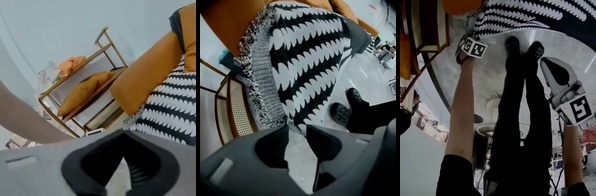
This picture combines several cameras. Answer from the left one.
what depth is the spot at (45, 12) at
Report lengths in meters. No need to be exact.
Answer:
0.71 metres
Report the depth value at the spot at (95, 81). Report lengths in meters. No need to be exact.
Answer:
0.69 metres
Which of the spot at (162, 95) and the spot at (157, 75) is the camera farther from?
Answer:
the spot at (157, 75)
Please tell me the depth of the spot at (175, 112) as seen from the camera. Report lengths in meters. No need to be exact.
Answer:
0.24 metres
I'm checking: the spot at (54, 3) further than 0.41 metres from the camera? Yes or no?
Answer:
yes
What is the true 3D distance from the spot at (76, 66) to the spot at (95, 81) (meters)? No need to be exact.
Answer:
0.16 metres
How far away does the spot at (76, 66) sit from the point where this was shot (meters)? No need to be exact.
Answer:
0.62 metres
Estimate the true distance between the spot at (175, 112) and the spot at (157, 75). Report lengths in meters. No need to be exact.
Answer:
0.21 metres
